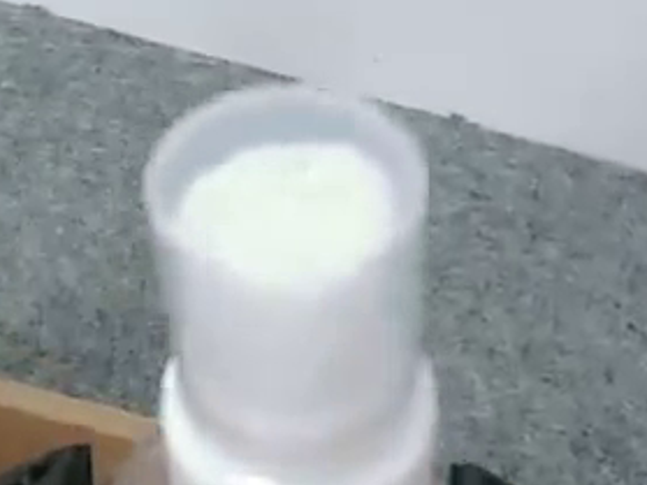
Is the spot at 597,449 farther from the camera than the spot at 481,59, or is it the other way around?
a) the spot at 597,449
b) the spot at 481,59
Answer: b
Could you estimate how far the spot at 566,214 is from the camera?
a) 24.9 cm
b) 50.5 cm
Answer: a
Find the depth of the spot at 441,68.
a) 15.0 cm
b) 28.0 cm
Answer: b
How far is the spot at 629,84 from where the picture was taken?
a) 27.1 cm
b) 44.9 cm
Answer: a
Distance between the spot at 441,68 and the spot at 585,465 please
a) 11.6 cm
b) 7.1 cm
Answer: a
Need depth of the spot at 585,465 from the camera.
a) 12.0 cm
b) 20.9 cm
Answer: b
